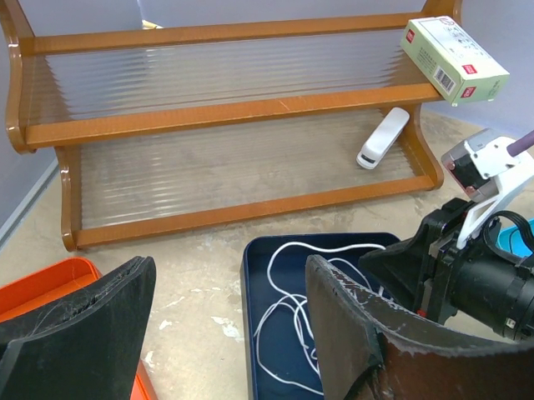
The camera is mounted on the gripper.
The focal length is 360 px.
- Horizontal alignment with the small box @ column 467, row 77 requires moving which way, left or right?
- right
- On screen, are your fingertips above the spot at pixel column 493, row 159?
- no
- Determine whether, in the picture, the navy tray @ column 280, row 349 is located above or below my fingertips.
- below
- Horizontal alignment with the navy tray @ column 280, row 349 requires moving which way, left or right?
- right
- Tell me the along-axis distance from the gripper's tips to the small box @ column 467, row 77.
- 24.3 cm
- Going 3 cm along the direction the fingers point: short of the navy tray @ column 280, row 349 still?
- yes
